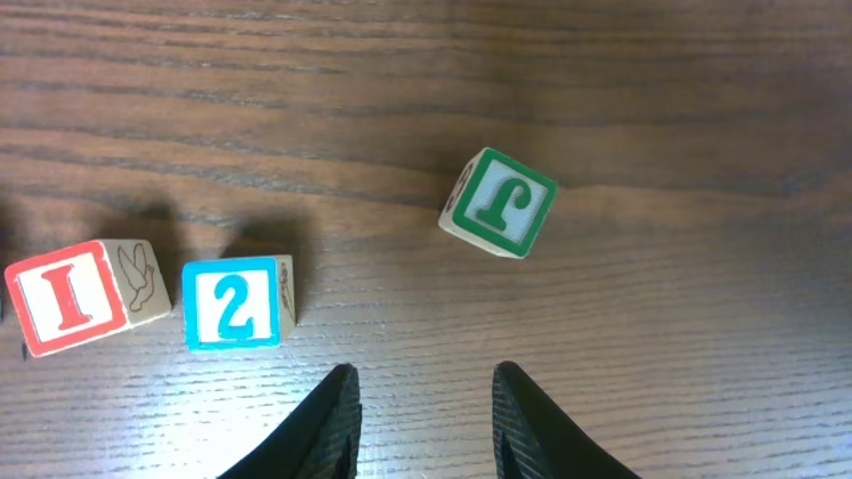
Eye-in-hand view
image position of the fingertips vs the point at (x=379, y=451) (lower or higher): Higher
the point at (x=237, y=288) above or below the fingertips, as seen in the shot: Above
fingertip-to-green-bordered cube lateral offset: Right 0.027 m
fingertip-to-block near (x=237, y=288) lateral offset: Left 0.059 m
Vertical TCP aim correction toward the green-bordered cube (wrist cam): Up
